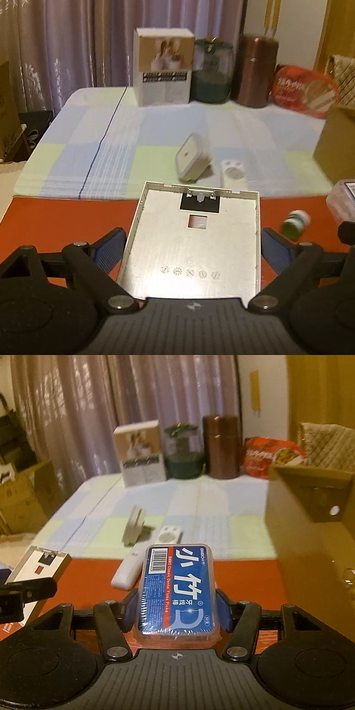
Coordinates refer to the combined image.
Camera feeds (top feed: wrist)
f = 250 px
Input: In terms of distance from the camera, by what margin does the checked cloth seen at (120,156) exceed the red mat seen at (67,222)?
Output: Approximately 12.0 cm
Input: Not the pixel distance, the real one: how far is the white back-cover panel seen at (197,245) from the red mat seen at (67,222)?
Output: Approximately 24.4 cm
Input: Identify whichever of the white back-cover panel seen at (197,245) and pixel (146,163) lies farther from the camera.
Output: Pixel (146,163)
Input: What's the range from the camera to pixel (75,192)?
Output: Approximately 37.1 cm
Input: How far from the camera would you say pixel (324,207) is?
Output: Approximately 36.7 cm
